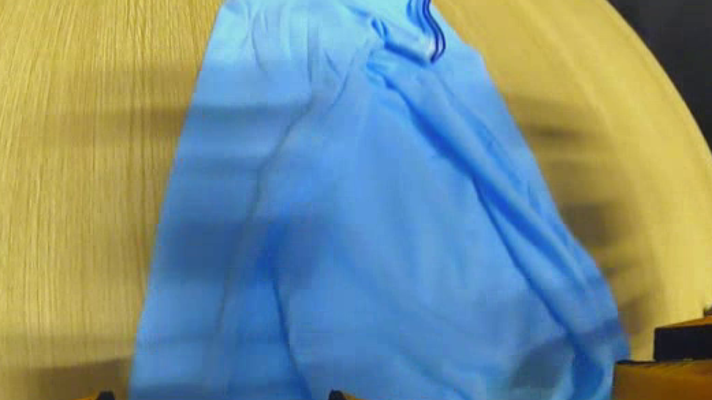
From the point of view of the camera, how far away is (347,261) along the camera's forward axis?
217mm

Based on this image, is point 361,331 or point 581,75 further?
point 581,75

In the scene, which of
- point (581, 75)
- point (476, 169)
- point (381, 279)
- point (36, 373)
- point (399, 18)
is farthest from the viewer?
point (581, 75)

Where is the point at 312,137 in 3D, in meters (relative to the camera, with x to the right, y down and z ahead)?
(-0.023, -0.040, 0.240)

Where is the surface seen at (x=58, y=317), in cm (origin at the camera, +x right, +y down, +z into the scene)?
(-13.5, 6.3, 16.1)

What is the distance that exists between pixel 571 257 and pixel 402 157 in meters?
0.133

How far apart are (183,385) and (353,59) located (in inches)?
9.54

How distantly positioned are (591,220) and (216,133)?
0.920 feet

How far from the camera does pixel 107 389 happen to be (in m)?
0.156

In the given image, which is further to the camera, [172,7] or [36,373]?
[172,7]

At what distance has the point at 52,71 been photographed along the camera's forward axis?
0.220 metres

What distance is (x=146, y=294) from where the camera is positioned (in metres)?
0.181

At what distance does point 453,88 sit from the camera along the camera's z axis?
30.4 cm

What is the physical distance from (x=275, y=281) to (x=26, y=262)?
126mm

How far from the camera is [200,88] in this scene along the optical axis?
0.241 metres

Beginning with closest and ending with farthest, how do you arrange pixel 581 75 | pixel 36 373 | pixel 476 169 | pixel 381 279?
pixel 36 373 < pixel 381 279 < pixel 476 169 < pixel 581 75

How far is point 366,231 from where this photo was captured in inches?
8.99

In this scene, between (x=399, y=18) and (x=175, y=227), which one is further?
(x=399, y=18)

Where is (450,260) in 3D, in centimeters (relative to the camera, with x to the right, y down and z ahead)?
(5.4, 3.7, 23.9)

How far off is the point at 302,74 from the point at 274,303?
160 mm

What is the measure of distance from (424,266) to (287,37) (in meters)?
0.188

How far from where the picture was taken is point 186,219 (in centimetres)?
20.2

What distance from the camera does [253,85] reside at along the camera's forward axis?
251 millimetres
